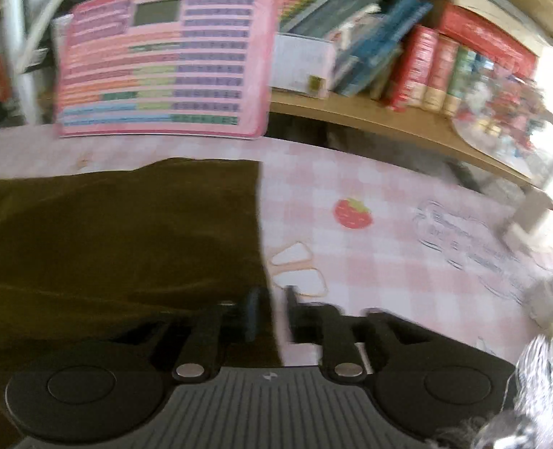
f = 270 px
**I want the one farther from the camera, the spot at [220, 439] or the spot at [402, 18].**
The farther one is the spot at [402, 18].

**At what distance from the camera does the spot at [366, 90] appear?**
Close to 35.4 cm.

**Checking: how far is the spot at [220, 439] from the spot at [366, 90]?**
Best guess: 42.5 cm.

**Estimate how far from the lens the spot at [127, 165] is.**
25.3 cm.

**What's the camera's distance to the spot at [85, 144]?**
The depth is 27.7 cm.

**Could you estimate how far the spot at [132, 19] is from the camera?**
The camera is 23.5 cm from the spot at [132, 19].

**Report the depth value at the spot at [252, 188].**
The spot at [252, 188] sits about 21.1 cm away.

